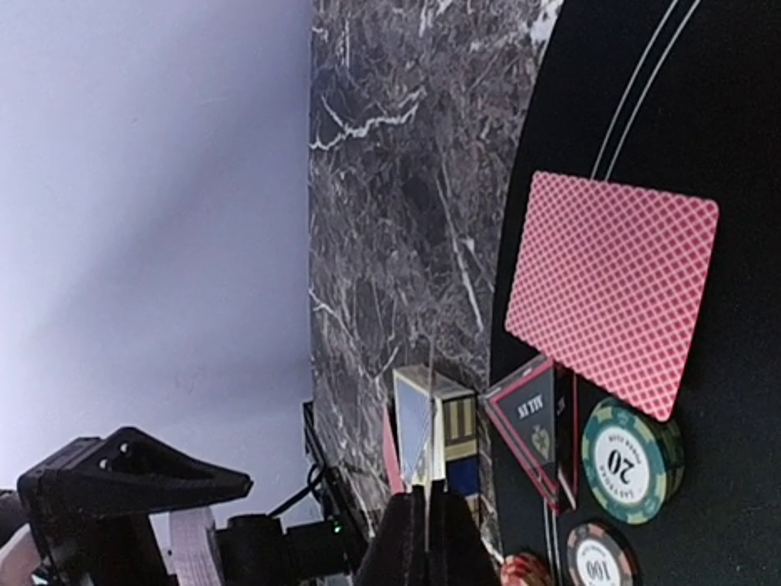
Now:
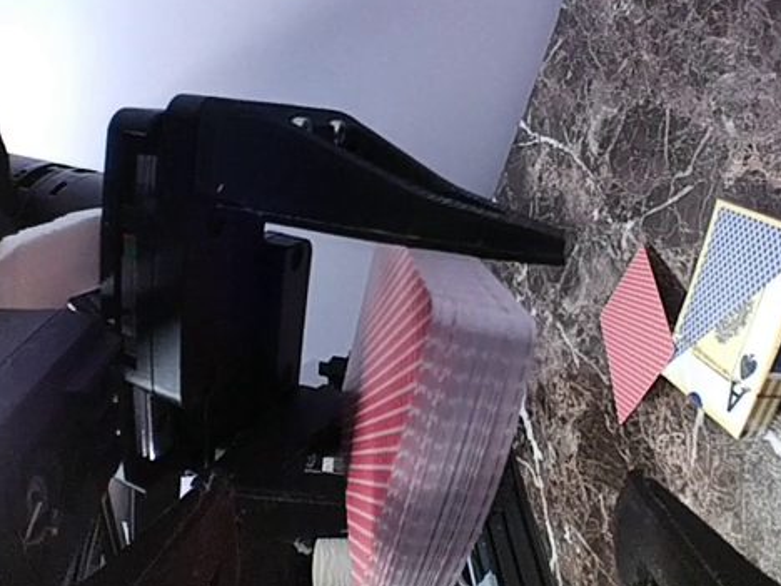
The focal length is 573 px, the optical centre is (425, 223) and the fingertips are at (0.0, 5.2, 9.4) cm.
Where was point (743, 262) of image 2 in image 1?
[414, 420]
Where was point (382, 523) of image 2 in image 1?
out of view
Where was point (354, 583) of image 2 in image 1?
out of view
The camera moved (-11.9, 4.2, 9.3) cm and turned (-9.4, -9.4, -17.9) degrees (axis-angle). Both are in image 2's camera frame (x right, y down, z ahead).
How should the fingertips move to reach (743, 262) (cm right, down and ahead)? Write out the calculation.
Same point in image 1: (414, 420)
Lens distortion: too large to triangulate
Depth by eye ≈ 22.1 cm
Right of the camera ≈ 13.8 cm
Down from the camera ≈ 1.7 cm
Offset = (right, down, depth) - fingertips = (13.8, 1.7, 22.1) - (0.0, 5.2, 9.4) = (13.8, -3.5, 12.7) cm
Would the fingertips close on that exact spot? no
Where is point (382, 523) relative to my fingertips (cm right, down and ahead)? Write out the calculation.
Same point in image 1: out of view, so can't triangulate
Depth by eye ≈ 8.6 cm
Right of the camera ≈ -0.7 cm
Down from the camera ≈ 5.0 cm
Offset = (right, down, depth) - fingertips = (-0.7, 5.0, 8.6) - (0.0, 5.2, 9.4) = (-0.7, -0.2, -0.8) cm
Would the fingertips close on that exact spot? yes
